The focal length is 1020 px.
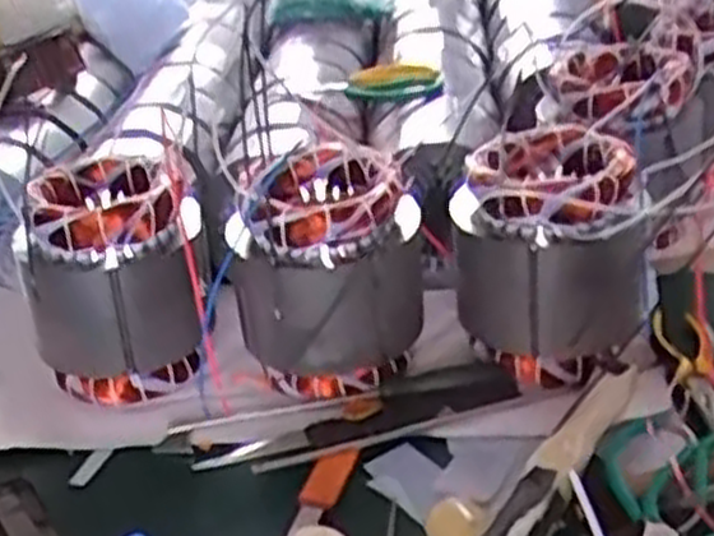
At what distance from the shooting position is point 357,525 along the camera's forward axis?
0.708m

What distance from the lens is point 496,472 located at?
29.82 inches

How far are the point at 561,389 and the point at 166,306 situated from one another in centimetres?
32.5

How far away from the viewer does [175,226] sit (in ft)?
2.671

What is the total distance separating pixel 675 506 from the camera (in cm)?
69.7

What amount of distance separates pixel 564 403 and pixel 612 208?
0.526 feet

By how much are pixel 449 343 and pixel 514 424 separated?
119mm

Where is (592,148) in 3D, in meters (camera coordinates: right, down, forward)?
(0.189, -0.096, 0.826)

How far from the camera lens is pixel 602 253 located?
0.760m

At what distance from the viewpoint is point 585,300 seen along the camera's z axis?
77.6 centimetres

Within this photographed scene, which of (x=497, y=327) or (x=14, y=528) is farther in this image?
(x=497, y=327)

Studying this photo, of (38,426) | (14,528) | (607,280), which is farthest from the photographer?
(38,426)

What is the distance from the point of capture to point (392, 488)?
2.455 feet

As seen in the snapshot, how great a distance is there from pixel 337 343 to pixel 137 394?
0.188 metres

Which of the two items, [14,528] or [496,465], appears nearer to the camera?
[14,528]

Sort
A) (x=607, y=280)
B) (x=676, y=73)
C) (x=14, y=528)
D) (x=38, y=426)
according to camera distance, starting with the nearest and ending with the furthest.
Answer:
(x=14, y=528)
(x=607, y=280)
(x=38, y=426)
(x=676, y=73)

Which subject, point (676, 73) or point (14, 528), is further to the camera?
point (676, 73)

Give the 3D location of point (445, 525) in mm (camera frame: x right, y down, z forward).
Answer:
(58, 169, 675)

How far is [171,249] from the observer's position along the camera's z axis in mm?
816

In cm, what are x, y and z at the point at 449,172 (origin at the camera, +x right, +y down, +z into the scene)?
(8.6, -8.8, 94.9)

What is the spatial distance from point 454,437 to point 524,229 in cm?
16.9

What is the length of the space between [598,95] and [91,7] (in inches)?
25.39

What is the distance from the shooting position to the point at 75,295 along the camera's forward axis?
79.8cm
